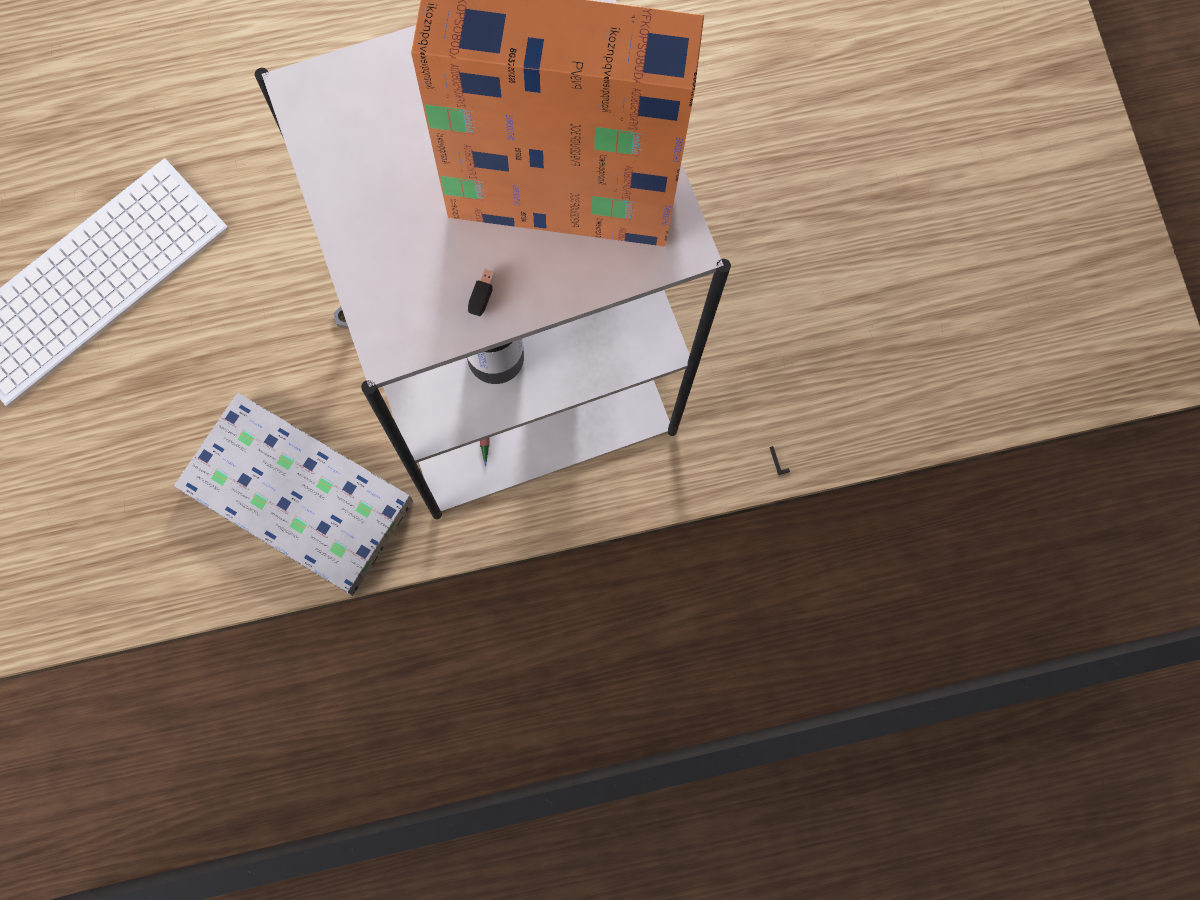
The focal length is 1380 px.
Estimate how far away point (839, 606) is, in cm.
231.5
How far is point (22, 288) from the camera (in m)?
1.761
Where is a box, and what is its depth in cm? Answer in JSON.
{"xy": [294, 493], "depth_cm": 168.6}
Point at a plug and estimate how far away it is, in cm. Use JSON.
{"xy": [481, 294], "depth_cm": 114.5}
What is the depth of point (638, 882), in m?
2.209
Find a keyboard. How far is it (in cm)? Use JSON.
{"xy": [99, 275], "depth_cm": 176.7}
